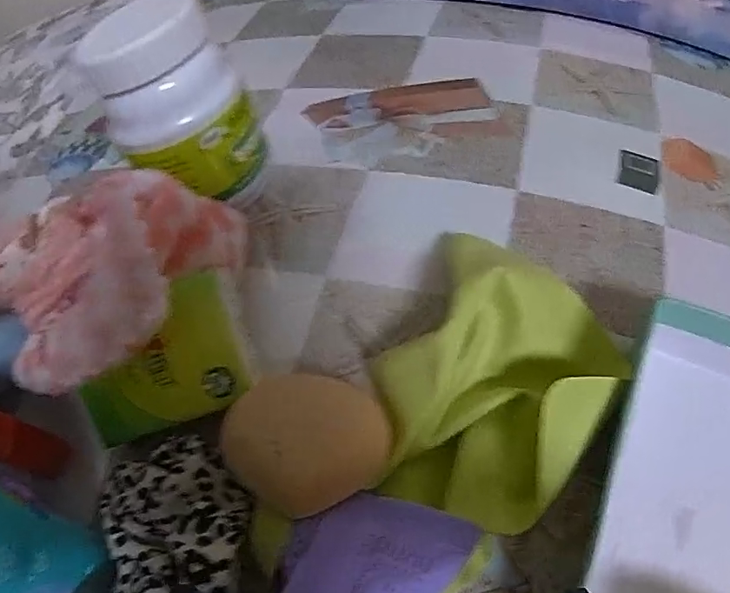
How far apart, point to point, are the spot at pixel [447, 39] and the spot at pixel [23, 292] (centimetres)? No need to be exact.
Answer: About 26 cm apart.
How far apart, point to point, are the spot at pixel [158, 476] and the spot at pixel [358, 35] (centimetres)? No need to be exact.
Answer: About 28 cm apart.
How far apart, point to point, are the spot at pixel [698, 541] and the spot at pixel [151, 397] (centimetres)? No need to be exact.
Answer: About 19 cm apart.
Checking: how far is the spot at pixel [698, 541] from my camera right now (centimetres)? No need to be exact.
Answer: That's 14 cm.
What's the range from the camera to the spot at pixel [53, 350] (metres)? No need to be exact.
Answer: Looks like 0.16 m.
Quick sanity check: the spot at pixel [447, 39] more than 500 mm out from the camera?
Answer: no
